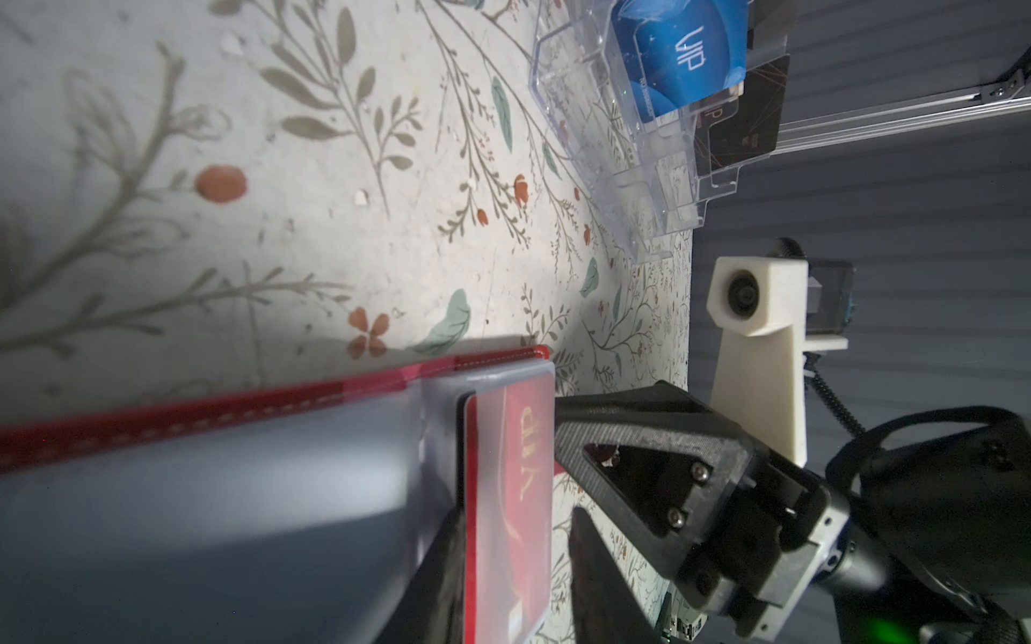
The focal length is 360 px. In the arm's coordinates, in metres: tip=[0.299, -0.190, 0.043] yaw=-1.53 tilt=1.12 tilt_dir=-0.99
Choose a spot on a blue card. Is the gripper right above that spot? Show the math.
Blue card: at (677, 55)
Where the gripper would land: (488, 518)
Offset right in the image: about 0.110 m
Offset up in the image: about 0.175 m
Image right, in the arm's axes = (cos(yaw), sin(yaw)) = (cos(-1.53), sin(-1.53)) = (0.041, -0.999)
Image up, in the arm's axes = (-sin(yaw), cos(yaw)) = (0.999, 0.041)
Move = offset right * image right + offset up * image up = 0.110 * (0.041, -0.999) + 0.175 * (0.999, 0.041) = (0.179, -0.103) m
Goal = tip + move = (0.299, -0.190) + (0.179, -0.103) = (0.478, -0.293) m
Length of the move = sqrt(0.179^2 + (-0.103)^2) = 0.207 m
Lined up (within 0.02 m)? 0.207 >= 0.02, so no
